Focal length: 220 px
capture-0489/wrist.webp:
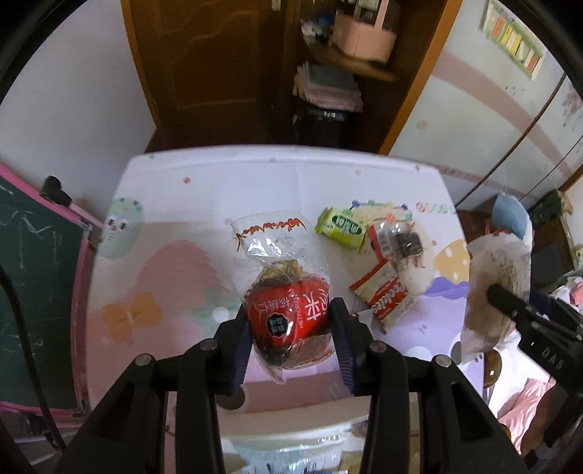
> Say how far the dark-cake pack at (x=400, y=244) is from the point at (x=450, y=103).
About 708 millimetres.
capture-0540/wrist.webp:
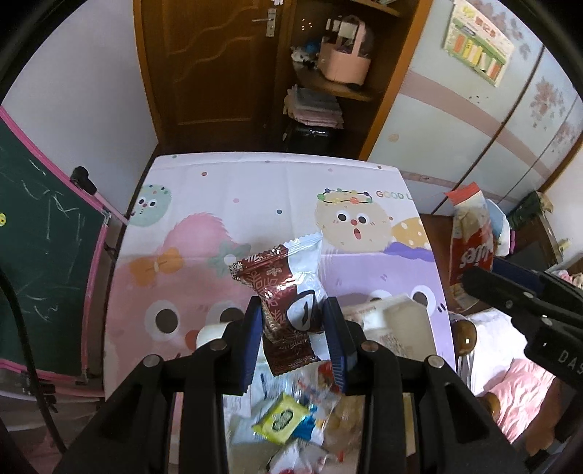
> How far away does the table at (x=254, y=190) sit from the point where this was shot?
About 453 millimetres.
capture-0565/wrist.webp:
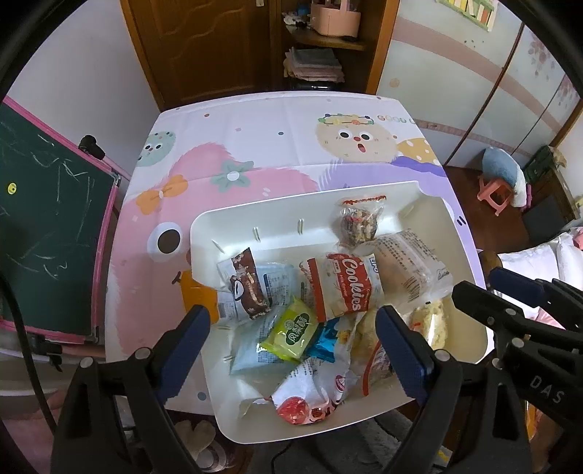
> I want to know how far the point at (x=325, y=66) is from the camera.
Depth: 885 millimetres.
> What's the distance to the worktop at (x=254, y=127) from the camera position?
I'd say 410 millimetres.
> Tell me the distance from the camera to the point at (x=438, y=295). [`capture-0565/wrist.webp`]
The camera is 218 millimetres from the point at (x=438, y=295).
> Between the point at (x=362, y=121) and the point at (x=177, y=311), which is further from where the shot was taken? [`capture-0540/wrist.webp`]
The point at (x=362, y=121) is further.
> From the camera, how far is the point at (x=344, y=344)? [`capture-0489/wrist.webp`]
Roughly 83 millimetres from the viewpoint.
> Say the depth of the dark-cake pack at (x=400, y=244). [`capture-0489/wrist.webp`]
The depth is 307 millimetres.
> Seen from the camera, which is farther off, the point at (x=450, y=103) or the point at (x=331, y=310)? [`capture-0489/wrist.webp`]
The point at (x=450, y=103) sits farther back.
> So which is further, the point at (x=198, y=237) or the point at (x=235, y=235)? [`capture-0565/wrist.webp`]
That's the point at (x=235, y=235).
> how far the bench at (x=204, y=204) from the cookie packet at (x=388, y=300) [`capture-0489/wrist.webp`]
It's about 297 millimetres.
